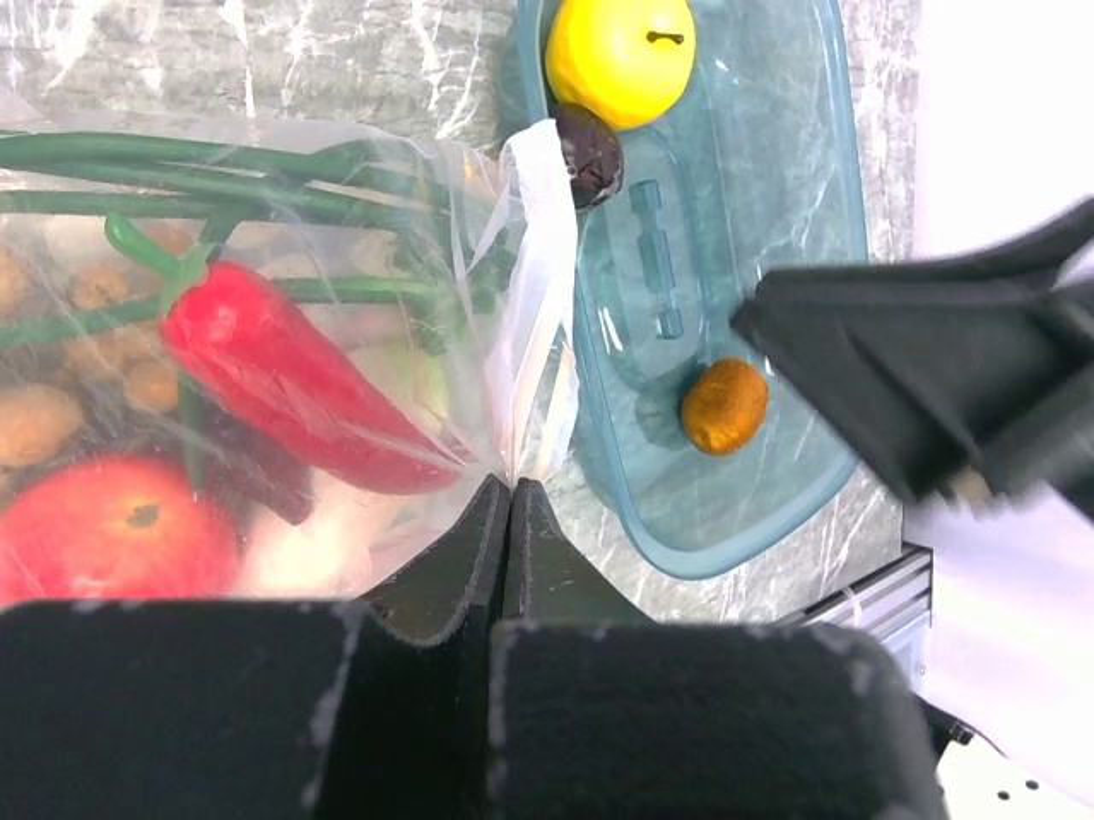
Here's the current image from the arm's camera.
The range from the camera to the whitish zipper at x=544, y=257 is 154mm.
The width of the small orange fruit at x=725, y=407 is 52mm.
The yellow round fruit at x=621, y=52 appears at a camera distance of 337mm.
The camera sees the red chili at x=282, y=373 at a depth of 292mm.
